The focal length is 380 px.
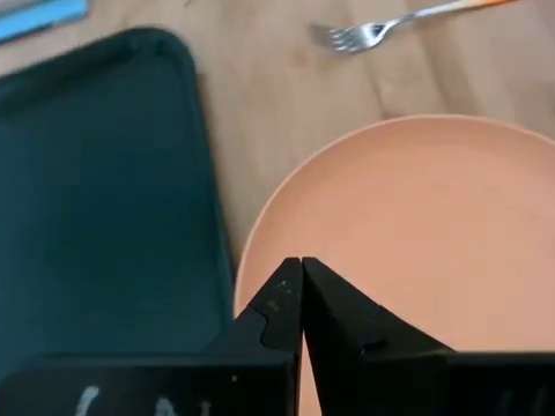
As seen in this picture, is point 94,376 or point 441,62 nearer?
point 94,376

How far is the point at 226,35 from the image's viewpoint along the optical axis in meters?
0.35

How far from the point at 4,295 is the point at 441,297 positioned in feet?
1.14

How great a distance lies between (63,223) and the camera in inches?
12.64

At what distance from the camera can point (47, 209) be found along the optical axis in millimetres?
329

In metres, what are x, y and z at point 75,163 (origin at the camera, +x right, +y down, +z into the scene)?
(-0.186, -0.041, 0.339)

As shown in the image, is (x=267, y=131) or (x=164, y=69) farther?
(x=164, y=69)

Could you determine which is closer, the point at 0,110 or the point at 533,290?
the point at 533,290

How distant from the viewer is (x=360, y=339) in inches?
2.41

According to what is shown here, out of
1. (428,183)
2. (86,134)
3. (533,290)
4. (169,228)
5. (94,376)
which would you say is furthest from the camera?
(86,134)

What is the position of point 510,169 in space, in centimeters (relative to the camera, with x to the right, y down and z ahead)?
(16.2, -2.7, 26.3)

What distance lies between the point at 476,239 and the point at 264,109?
190mm

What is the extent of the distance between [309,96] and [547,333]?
234 millimetres

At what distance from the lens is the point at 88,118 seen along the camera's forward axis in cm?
35.4

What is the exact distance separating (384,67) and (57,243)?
31.3 centimetres

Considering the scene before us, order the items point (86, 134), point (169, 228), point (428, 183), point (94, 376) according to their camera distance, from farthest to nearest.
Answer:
point (86, 134) > point (169, 228) > point (428, 183) > point (94, 376)

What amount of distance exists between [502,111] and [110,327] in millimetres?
335

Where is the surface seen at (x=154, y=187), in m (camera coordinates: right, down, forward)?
(-0.104, -0.017, 0.314)

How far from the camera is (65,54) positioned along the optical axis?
1.205ft

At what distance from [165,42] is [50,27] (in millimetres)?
158

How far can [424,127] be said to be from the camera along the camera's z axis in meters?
0.27

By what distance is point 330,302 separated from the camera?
75 millimetres

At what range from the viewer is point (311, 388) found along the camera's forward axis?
0.24 metres
